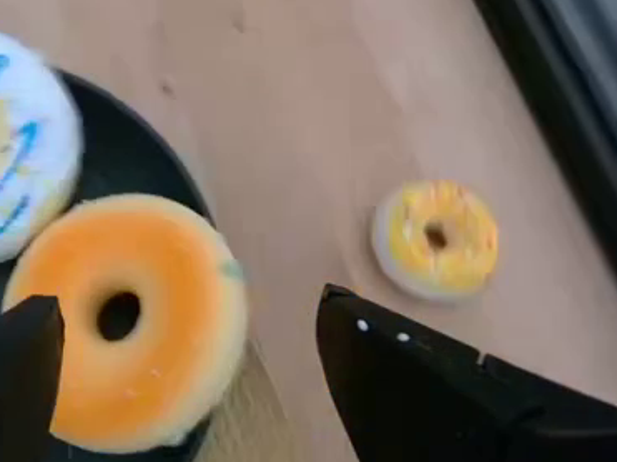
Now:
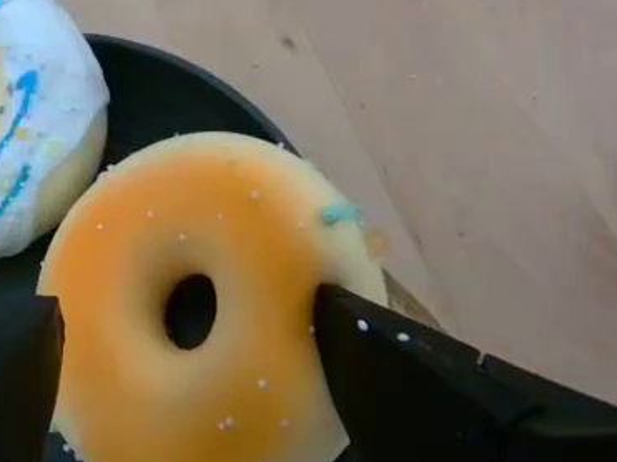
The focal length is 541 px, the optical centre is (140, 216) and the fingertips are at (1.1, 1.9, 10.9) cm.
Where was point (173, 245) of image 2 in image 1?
[119, 273]
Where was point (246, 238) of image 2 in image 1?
[170, 277]
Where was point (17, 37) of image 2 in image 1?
[20, 93]
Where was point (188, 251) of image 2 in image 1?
[129, 279]
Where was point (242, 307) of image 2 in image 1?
[160, 322]
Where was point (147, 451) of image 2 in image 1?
[83, 407]
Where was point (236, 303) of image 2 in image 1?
[157, 318]
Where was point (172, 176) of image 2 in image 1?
[127, 224]
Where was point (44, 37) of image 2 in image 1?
[42, 96]
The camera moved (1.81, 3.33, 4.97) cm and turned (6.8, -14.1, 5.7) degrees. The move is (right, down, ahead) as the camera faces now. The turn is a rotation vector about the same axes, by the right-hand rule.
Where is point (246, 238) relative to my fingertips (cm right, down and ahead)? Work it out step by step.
Match in image 1: (170, 277)
Lens distortion: small
Corrected for the turn = (170, 277) rotated by (-6.8, 14.1, -5.7) degrees = (320, 337)
Shift in y = 337 - 238 = 99 px
Pixels from centre = 337 - 216 = 121 px
Depth = (focal length * move down - pixels from centre * move ahead) / shift = (541 * 3.33 - 121 * 4.97) / 99 = (1801.53 - 601.37) / 99 = 1200.16 / 99 = 12.1 cm
Right of the camera = (x - centre x) * depth / focal length = (246 - 140) * 12.1 / 541 = 2.4 cm
Down from the camera = (y - centre y) * depth / focal length = (238 - 216) * 12.1 / 541 = 0.5 cm
From the fingertips = (right, down, depth) - fingertips = (2.4, 0.5, 12.1) - (1.1, 1.9, 10.9) = (1.3, -1.4, 1.2) cm
Between the fingers? no
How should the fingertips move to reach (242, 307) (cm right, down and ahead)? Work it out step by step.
Match in image 1: (160, 322)
Lens distortion: small
Corrected for the turn = (160, 322) rotated by (-6.8, 14.1, -5.7) degrees = (315, 387)
Shift in y = 387 - 307 = 80 px
Pixels from centre = 387 - 216 = 171 px
Depth = (focal length * move down - pixels from centre * move ahead) / shift = (541 * 3.33 - 171 * 4.97) / 80 = (1801.53 - 849.87) / 80 = 951.66 / 80 = 11.9 cm
Right of the camera = (x - centre x) * depth / focal length = (242 - 140) * 11.9 / 541 = 2.2 cm
Down from the camera = (y - centre y) * depth / focal length = (307 - 216) * 11.9 / 541 = 2.0 cm
From the fingertips = (right, down, depth) - fingertips = (2.2, 2.0, 11.9) - (1.1, 1.9, 10.9) = (1.1, 0.1, 1.0) cm
Between the fingers? maybe
